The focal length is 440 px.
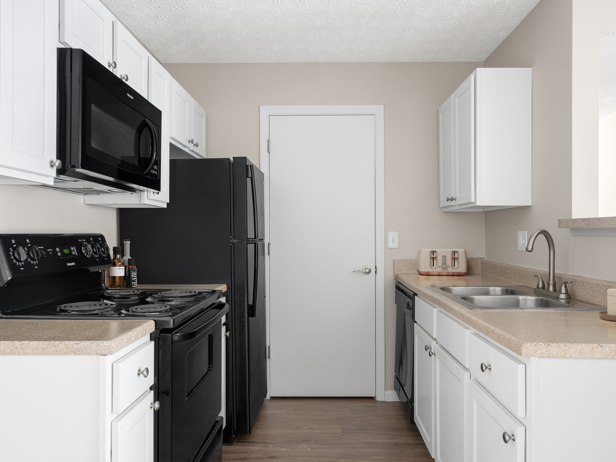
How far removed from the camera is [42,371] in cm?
122

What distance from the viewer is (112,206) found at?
234 centimetres

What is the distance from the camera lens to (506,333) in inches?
50.5

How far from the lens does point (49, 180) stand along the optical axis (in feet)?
4.80

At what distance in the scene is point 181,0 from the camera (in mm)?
2342

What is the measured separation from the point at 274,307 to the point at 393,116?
1.65m

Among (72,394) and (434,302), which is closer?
(72,394)

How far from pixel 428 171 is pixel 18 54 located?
260 centimetres

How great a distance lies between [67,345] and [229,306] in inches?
51.5

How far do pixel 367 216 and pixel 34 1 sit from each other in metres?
2.33

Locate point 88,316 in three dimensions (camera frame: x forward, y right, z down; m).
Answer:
(1.53, -0.76, 0.30)

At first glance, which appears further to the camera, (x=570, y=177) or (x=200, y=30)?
(x=200, y=30)

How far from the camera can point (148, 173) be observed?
78.4 inches

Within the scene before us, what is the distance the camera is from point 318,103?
324cm

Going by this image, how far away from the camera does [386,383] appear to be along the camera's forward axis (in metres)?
3.22

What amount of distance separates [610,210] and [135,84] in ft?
10.7

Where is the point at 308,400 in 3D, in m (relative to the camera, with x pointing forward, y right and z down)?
(3.19, 0.00, 1.23)

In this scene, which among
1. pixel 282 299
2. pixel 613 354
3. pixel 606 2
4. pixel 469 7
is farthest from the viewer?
pixel 282 299

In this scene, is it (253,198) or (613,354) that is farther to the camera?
(253,198)

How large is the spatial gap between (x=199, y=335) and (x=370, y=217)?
180 centimetres

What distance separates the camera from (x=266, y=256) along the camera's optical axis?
3.22 m

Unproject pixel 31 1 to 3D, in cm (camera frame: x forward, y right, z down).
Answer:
(135, -84, -69)

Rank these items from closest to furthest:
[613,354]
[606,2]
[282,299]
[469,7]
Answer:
[613,354]
[606,2]
[469,7]
[282,299]
